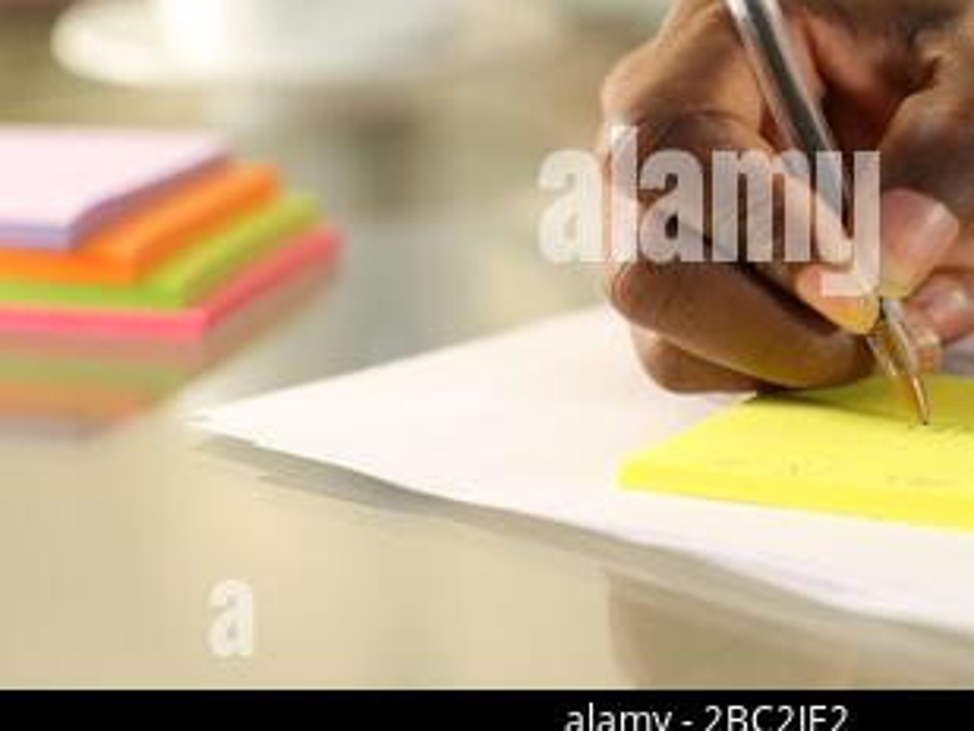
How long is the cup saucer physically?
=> ~13.9 centimetres.
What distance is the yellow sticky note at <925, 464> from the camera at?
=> ~71.5 centimetres.
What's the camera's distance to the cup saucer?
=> ~106.2 centimetres.
